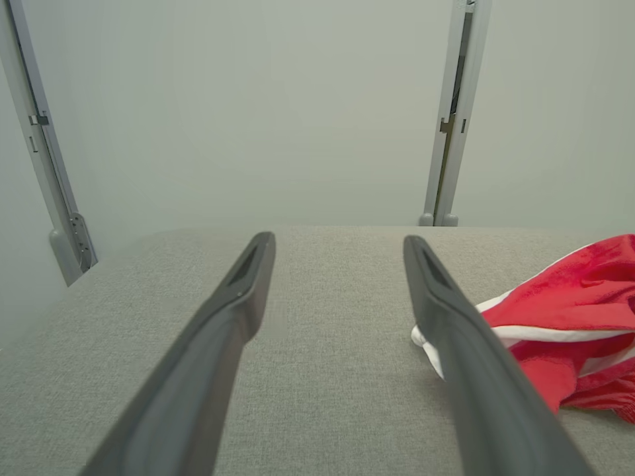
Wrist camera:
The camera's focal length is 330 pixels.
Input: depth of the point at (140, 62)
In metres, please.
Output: It's roughly 0.740 m from the lens.
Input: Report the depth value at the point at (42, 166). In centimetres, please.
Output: Estimated at 74.2 cm.
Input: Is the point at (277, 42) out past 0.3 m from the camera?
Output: Yes
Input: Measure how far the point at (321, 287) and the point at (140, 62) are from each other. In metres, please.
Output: Approximately 0.726 m.
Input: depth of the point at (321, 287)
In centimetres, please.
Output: It's roughly 37.1 cm from the lens.
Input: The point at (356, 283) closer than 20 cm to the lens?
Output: No
